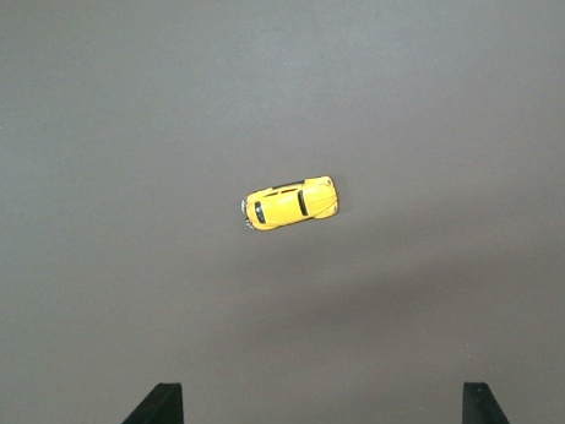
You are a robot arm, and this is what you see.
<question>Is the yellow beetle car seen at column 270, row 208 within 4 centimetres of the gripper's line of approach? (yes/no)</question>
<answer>no</answer>
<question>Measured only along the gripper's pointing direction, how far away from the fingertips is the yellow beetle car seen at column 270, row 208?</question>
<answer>37.5 centimetres</answer>
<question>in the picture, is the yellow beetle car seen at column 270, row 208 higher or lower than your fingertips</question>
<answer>higher</answer>
